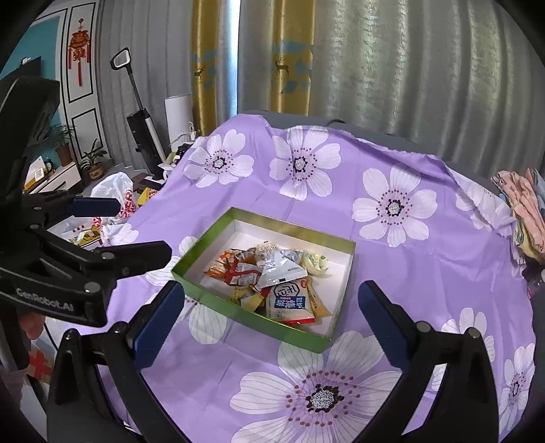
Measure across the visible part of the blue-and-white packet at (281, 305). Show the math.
Actual size ≈ 6.8 cm
Opposite edges: (265, 308), (310, 300)
Size in pixels = sqrt((310 - 265)^2 + (308 - 300)^2) = 46 px
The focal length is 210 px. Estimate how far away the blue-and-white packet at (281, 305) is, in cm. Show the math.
Distance = focal length * actual size / size in pixels = 210 * 6.8 / 46 = 31.0 cm
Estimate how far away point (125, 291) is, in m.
0.329
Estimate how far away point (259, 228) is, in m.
0.447
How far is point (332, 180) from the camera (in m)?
0.566
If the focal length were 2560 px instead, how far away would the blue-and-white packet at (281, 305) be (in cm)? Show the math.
Distance = focal length * actual size / size in pixels = 2560 * 6.8 / 46 = 378.4 cm
